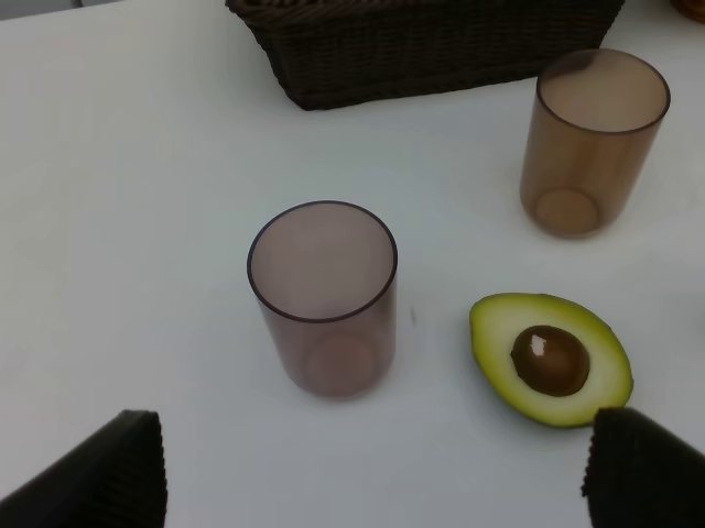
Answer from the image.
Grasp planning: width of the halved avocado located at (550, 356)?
7.6 cm
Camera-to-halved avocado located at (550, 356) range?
34.1 cm
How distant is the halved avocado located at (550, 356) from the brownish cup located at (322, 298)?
13.3 cm
